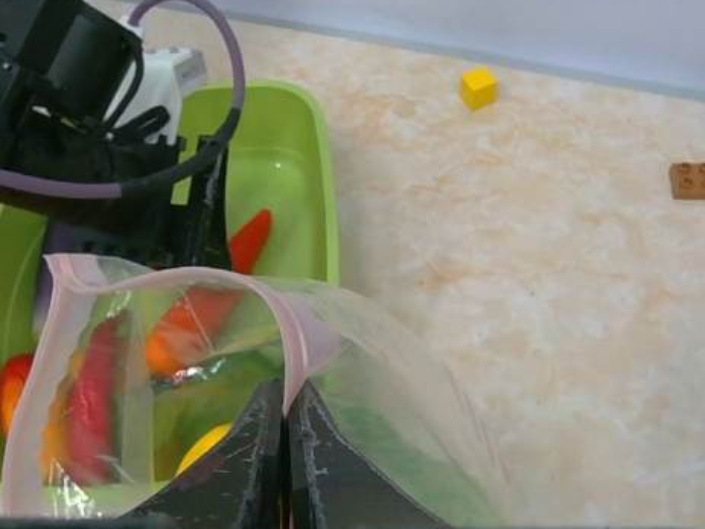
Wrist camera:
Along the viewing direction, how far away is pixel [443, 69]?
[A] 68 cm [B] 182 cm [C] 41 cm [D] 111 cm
[A] 68 cm
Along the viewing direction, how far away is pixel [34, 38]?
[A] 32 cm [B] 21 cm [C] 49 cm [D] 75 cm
[A] 32 cm
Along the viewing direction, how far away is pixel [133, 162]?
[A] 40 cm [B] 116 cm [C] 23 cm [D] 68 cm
[A] 40 cm
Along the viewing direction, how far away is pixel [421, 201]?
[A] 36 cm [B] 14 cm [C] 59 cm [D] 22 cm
[C] 59 cm
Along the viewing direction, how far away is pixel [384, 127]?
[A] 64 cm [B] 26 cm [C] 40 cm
[A] 64 cm
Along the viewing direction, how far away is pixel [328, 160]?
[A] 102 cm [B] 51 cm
[B] 51 cm
